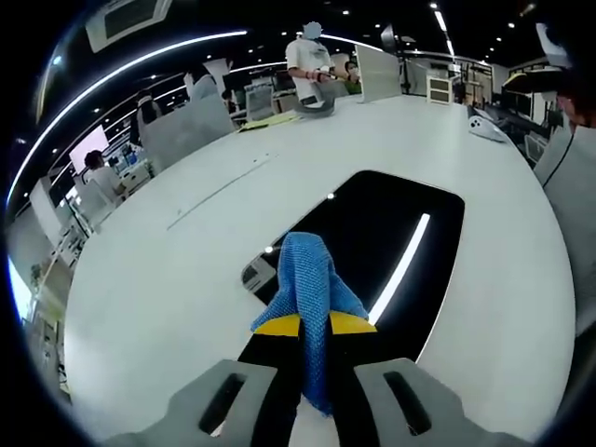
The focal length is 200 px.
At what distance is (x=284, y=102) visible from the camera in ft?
12.262

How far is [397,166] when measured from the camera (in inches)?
11.11

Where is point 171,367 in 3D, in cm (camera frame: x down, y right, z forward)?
(12.3, -12.2, 10.7)

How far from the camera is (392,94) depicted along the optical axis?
113.1 cm

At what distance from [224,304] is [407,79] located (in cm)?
229.1

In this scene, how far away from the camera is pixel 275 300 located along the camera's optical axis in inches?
4.85

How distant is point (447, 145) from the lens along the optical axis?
328 mm

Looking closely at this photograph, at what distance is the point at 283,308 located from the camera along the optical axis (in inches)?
4.54

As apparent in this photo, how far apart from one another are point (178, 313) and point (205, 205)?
7.93 inches

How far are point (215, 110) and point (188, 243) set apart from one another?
0.951 m

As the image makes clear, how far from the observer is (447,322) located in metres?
0.105

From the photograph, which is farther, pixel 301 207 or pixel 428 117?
pixel 428 117

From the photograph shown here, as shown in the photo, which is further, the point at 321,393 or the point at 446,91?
the point at 446,91

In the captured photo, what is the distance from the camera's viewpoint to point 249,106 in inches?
81.13

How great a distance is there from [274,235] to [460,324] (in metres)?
0.198

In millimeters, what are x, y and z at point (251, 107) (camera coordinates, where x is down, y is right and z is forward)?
(-1539, -737, 2102)

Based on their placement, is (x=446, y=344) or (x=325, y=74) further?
(x=325, y=74)

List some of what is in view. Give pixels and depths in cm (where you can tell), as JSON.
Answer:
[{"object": "dark mirror", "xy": [391, 233]}, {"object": "blue cleaning cloth", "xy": [311, 279], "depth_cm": 11.7}]
